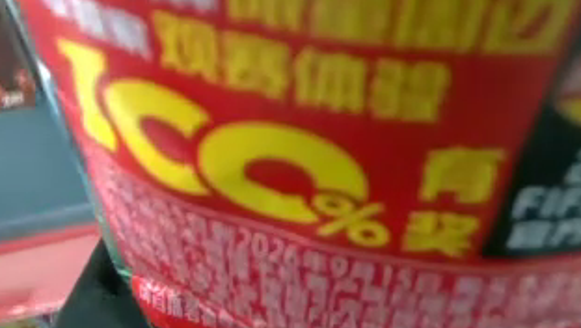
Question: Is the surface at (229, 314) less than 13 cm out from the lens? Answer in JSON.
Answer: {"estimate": true}

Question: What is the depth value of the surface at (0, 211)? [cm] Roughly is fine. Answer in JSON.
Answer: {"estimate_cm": 29}

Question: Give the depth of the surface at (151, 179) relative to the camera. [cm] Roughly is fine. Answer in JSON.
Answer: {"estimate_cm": 5}

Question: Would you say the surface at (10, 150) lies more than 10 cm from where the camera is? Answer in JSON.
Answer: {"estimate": true}

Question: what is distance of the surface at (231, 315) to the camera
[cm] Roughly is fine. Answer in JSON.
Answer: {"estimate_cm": 6}

